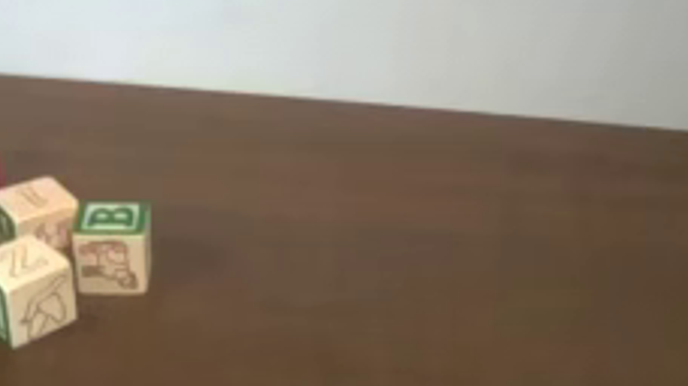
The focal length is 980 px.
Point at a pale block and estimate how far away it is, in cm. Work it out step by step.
Pixel: (16, 269)
Edge pixels: (7, 242), (39, 337)
Apparent size = √((39 − 7)² + (337 − 242)²) = 100 px
Real size ≈ 4.0 cm
Distance = focal length × real size ÷ apparent size = 980 × 4.0 ÷ 100 = 39.2 cm
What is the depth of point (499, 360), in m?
0.41
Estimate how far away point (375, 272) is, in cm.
45.7
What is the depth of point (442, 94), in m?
0.62
